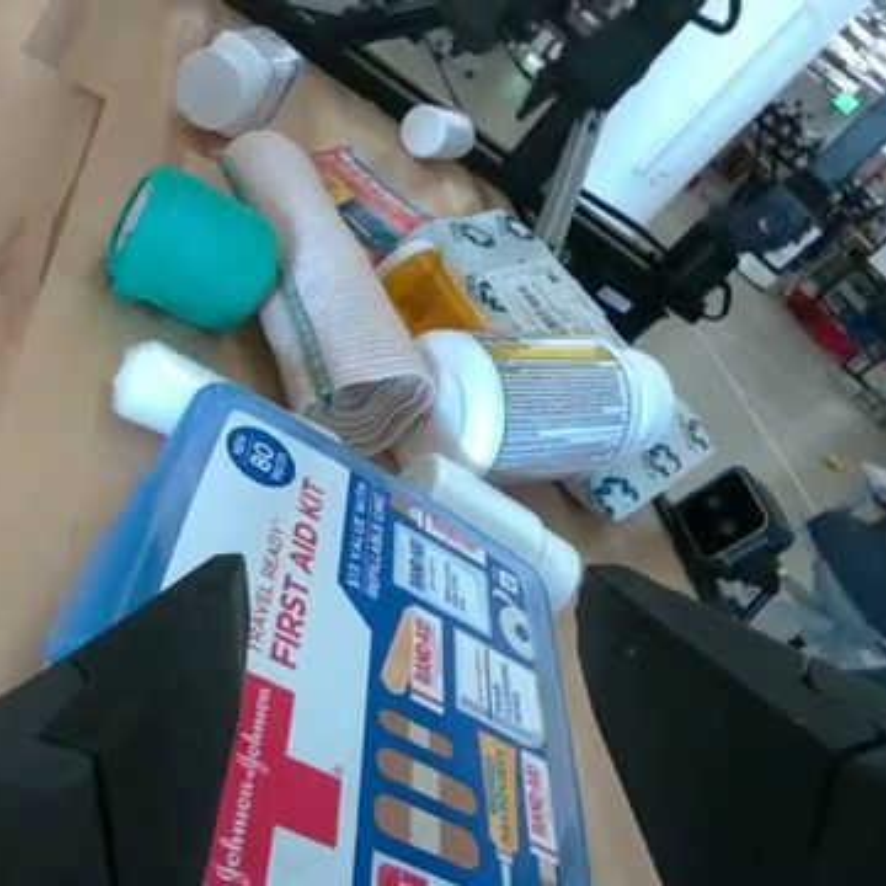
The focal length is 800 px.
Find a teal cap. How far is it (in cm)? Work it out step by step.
Location: (193, 247)
Opposite edges: (118, 216), (270, 292)
Size in the image = sqrt((270 - 118)^2 + (292 - 216)^2) = 170 px
Physical size ≈ 7.1 cm
Distance from the camera = focal length * physical size / size in the image = 800 * 7.1 / 170 = 33.4 cm
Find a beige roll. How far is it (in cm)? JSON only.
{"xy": [333, 291], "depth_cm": 35.3}
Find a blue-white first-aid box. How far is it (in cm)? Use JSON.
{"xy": [360, 665], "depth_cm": 20.3}
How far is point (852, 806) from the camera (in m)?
0.057
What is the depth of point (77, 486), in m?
0.243
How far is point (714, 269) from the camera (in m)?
0.824
